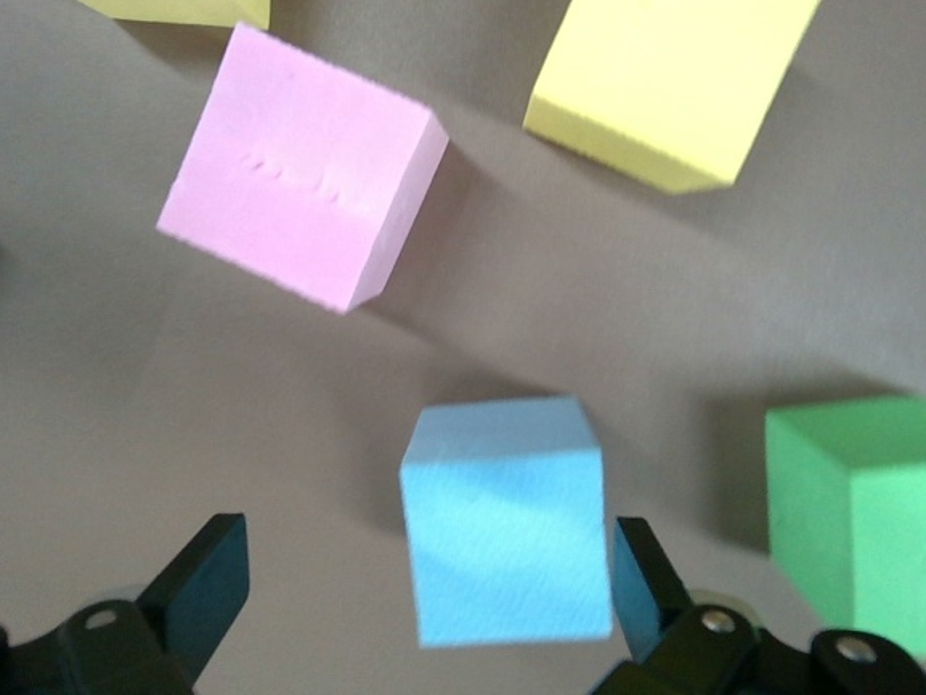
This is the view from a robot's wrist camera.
The along-axis distance from the fingertips to the green block at (x=881, y=520) works out to 1.7cm.
The along-axis distance from the fingertips to the light blue block at (x=507, y=520) works out to 2.0cm.
The along-axis distance from the fingertips to the pink block at (x=305, y=166) works out to 2.0cm.
For the TCP to aim directly at the light blue block at (x=507, y=520), the required in-plane correction is 2.2cm right and 0.0cm up.
To line up on the pink block at (x=305, y=166), the camera view shows the gripper should go up.
To line the gripper up with the green block at (x=881, y=520), it should move 13.1cm right and 0.1cm up.
